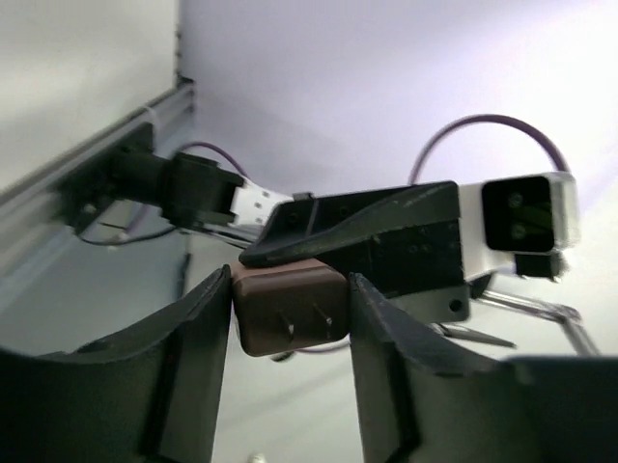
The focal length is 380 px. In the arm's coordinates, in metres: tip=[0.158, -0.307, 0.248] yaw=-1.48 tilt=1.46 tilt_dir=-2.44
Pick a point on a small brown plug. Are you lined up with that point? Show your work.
Small brown plug: at (291, 308)
Going straight down, the gripper lands at: (267, 274)
Gap right in the image ≈ -0.002 m
Gap up in the image ≈ 0.023 m, ignoring height (the point only appears below the landing spot because of the viewpoint)
Image right, in the arm's axes = (cos(yaw), sin(yaw)) = (cos(-1.48), sin(-1.48)) = (0.091, -0.996)
Image up, in the arm's axes = (-sin(yaw), cos(yaw)) = (0.996, 0.091)
Move = gap right * image right + gap up * image up = -0.002 * (0.091, -0.996) + 0.023 * (0.996, 0.091) = (0.023, 0.004) m
Goal = tip + move = (0.158, -0.307) + (0.023, 0.004) = (0.181, -0.303) m
Length of the move = sqrt(0.023^2 + 0.004^2) = 0.023 m
Lined up (within 0.02 m)? 0.023 >= 0.02, so no
